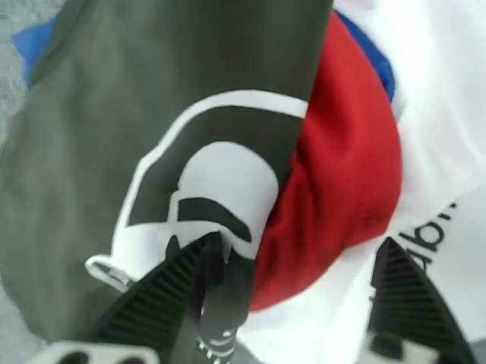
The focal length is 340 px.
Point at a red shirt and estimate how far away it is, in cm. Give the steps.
Pixel: (342, 183)
Endpoints: (292, 161), (399, 193)
Apparent size = √((399 − 292)² + (193 − 161)²) = 112 px
Actual size ≈ 5.0 cm
Depth = focal length × actual size / apparent size = 340 × 5.0 / 112 = 15.2 cm
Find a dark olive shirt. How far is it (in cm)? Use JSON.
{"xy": [115, 114], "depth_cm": 18.9}
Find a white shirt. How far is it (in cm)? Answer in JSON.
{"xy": [440, 152], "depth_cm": 15.0}
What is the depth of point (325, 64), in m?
0.147
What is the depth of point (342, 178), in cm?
15.1
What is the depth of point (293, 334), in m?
0.187
